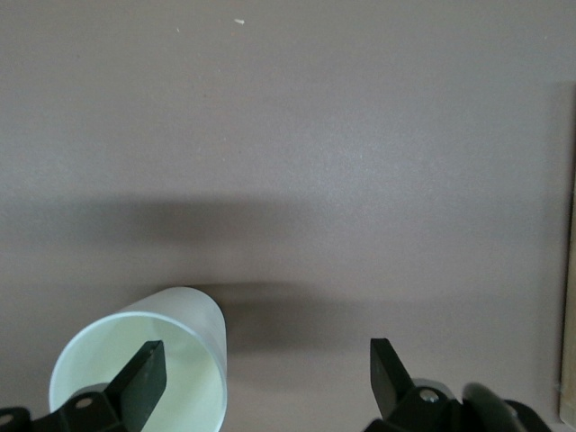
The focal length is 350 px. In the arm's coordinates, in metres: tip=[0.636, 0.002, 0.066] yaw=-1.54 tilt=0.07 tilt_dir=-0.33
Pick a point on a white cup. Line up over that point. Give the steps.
White cup: pixel (181, 317)
Going straight down, the gripper lands at: (270, 301)
Error right in the picture ≈ -0.040 m
Error up in the picture ≈ 0.015 m (measured in the arm's xy plane; from this camera angle, the point appears below the landing spot)
Picture right, in the arm's axes = (cos(yaw), sin(yaw)) = (cos(-1.54), sin(-1.54)) = (0.031, -1.000)
Picture up, in the arm's axes = (-sin(yaw), cos(yaw)) = (1.000, 0.031)
Move = error right × picture right + error up × picture up = -0.040 × (0.031, -1.000) + 0.015 × (1.000, 0.031) = (0.014, 0.040) m
Goal = tip + move = (0.636, 0.002) + (0.014, 0.040) = (0.650, 0.042) m
Distance to move = √(0.014² + 0.040²) = 0.042 m
Lined up before the move (within 0.02 m)? 0.042 ≥ 0.02, so no
